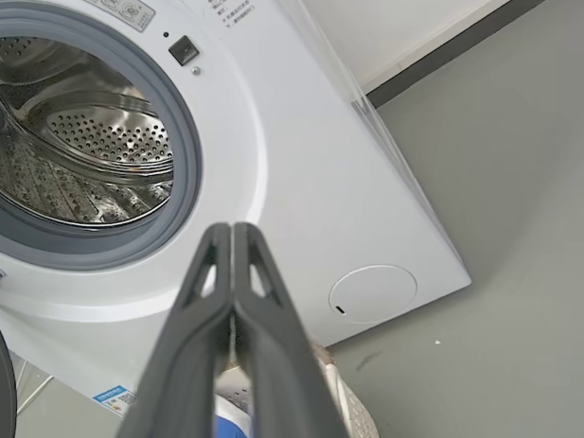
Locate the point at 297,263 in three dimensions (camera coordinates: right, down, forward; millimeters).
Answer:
(5, 54, 588)

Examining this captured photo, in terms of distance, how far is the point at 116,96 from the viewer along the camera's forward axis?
82.7 cm

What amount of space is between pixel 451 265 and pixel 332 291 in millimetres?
150

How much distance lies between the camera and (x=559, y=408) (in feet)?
1.705

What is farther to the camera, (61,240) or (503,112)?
(503,112)

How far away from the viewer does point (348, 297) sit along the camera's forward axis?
24.95 inches

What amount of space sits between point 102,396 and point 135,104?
0.518m

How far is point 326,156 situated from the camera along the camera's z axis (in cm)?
49.6

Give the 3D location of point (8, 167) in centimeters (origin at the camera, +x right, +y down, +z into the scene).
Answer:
(-50.2, -9.1, 76.7)

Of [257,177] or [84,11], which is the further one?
[257,177]

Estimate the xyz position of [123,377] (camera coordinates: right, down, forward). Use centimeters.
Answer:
(-26.6, 25.1, 71.2)

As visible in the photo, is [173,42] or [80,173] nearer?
[173,42]

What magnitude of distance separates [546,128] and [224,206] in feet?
1.782

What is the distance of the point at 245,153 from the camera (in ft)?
1.656

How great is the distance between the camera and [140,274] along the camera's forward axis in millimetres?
603

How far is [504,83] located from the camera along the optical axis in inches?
35.95

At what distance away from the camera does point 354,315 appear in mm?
657

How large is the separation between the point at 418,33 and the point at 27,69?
0.788m

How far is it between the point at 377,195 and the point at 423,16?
0.638m

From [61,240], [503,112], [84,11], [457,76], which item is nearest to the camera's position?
[84,11]

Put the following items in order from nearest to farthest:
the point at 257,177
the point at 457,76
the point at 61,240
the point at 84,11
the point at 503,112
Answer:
1. the point at 84,11
2. the point at 257,177
3. the point at 61,240
4. the point at 503,112
5. the point at 457,76

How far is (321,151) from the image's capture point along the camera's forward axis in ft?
1.617

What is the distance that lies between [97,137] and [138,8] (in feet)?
1.704
